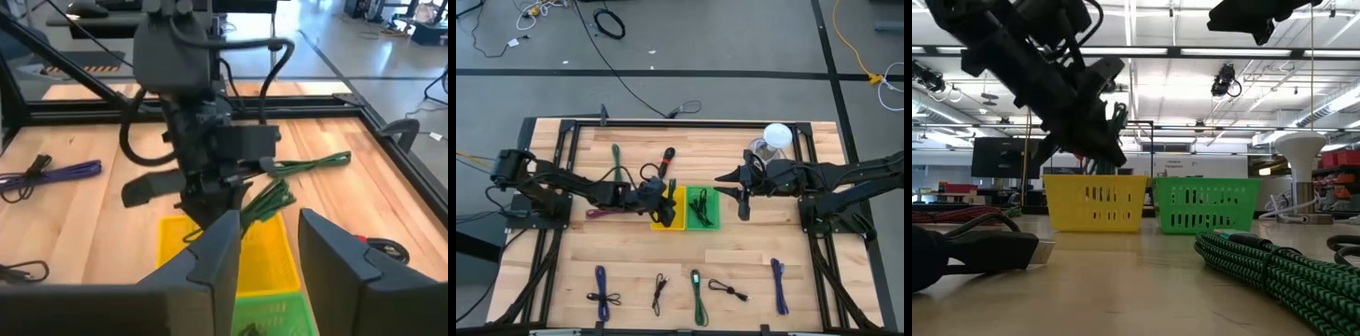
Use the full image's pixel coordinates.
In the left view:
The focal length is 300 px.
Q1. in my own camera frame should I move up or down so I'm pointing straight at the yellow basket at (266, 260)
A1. Move the hand down.

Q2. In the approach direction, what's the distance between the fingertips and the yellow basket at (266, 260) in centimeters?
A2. Something like 23.7 centimetres.

